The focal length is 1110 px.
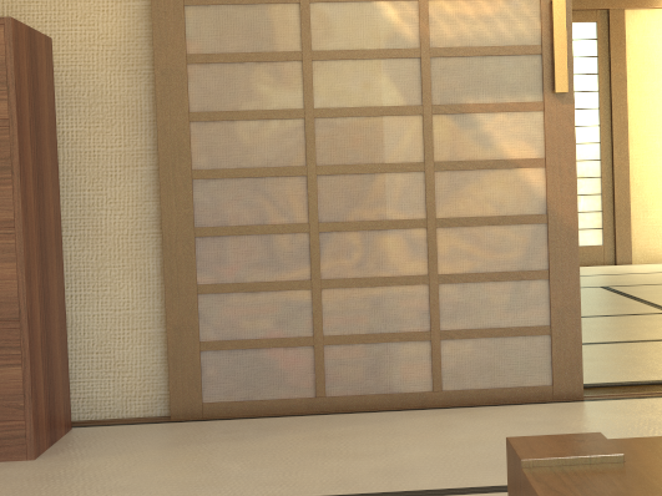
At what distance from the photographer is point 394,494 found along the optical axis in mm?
2518

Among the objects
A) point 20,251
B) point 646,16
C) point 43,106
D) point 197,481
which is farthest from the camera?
point 646,16

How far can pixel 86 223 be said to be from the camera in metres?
3.64

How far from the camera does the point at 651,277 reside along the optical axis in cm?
802

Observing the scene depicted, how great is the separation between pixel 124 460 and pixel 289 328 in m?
0.74

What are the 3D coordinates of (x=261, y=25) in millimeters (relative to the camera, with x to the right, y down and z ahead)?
(-216, -698, 3501)

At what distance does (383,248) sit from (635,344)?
1652 millimetres

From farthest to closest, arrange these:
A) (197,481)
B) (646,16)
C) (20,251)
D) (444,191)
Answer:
(646,16)
(444,191)
(20,251)
(197,481)

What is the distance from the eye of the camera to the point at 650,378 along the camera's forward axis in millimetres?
3823

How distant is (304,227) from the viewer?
3.52 m

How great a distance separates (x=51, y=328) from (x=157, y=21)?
3.26 ft

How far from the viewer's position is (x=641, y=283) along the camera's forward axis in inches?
297

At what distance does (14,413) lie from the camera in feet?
10.1

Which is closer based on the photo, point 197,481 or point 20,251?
point 197,481

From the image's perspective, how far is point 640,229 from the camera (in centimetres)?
949

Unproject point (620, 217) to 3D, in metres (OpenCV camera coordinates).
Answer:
(2.52, -0.27, 9.44)

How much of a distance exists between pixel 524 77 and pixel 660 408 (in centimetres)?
112

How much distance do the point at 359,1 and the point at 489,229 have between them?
0.83 meters

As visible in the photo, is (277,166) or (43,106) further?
(277,166)

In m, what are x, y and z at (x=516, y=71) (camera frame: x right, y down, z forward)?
(0.59, -0.56, 3.49)

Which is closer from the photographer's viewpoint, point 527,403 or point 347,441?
point 347,441

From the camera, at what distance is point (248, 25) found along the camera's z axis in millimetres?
3500

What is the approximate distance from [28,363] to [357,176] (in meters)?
1.13
